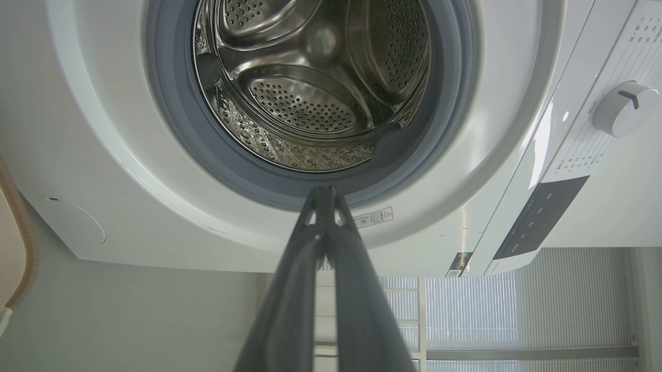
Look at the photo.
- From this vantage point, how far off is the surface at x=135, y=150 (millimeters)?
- That's 321 millimeters.
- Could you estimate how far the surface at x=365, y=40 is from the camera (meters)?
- It's about 0.574 meters away.
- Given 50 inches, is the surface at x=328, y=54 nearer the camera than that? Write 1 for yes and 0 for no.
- 1
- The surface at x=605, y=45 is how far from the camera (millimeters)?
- I'd estimate 221 millimeters.
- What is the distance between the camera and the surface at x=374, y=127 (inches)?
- The depth is 27.5 inches.
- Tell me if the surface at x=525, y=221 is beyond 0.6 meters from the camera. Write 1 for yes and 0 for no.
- 0
